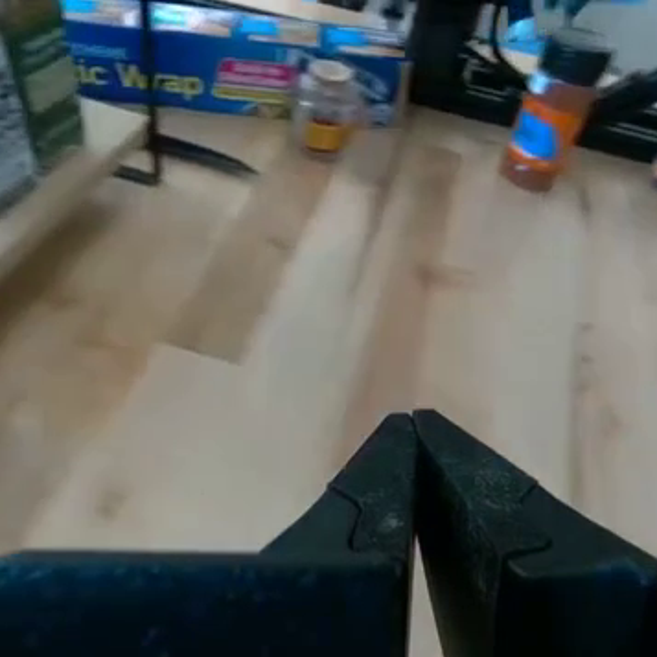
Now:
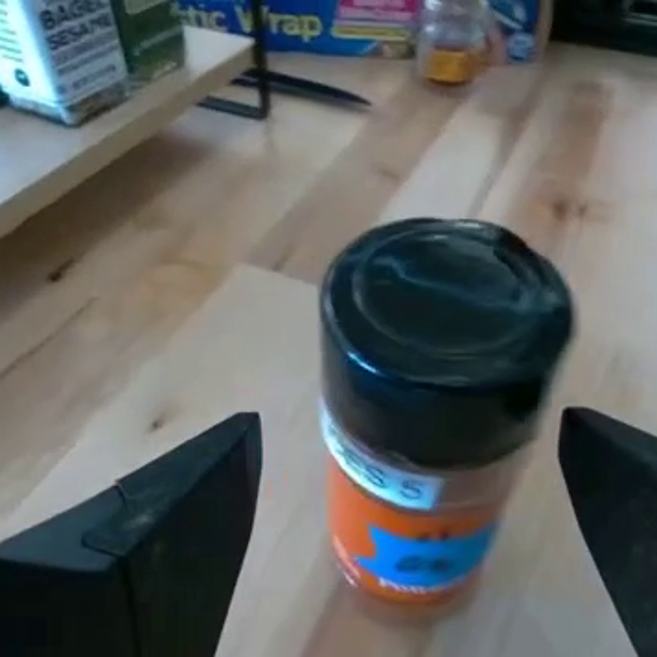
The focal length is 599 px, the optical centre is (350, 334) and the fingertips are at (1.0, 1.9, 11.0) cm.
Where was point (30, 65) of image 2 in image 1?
out of view
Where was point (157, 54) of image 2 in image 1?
[60, 142]
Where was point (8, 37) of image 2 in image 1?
out of view
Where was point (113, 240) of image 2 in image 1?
[29, 323]
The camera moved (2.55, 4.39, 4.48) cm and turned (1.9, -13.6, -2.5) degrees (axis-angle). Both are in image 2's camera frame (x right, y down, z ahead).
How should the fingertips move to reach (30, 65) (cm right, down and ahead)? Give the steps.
Match in image 1: out of view, so can't triangulate
Depth by eye ≈ 24.3 cm
Right of the camera ≈ -13.2 cm
Down from the camera ≈ -11.1 cm
From the fingertips = (right, down, depth) - fingertips = (-13.2, -11.1, 24.3) - (1.0, 1.9, 11.0) = (-14.2, -13.0, 13.3) cm
Is that point where the fingertips would close? no
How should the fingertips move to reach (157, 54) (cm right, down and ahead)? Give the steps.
Match in image 1: (60, 142)
Lens distortion: small
With the camera's turn undone = (60, 142) rotated by (-1.9, 13.6, 2.5) degrees = (229, 169)
Shift in y = 169 - 54 = 115 px
Pixels from centre = 169 - 334 = -165 px
Depth = (focal length * move down - pixels from centre * move ahead) / shift = (599 * 4.39 - (-165) * 4.48) / 115 = (2629.61 - (-739.2)) / 115 = 3368.81 / 115 = 29.3 cm
Right of the camera ≈ -9.5 cm
Down from the camera ≈ -13.9 cm
From the fingertips = (right, down, depth) - fingertips = (-9.5, -13.9, 29.3) - (1.0, 1.9, 11.0) = (-10.5, -15.8, 18.3) cm
Is that point where the fingertips would close? no
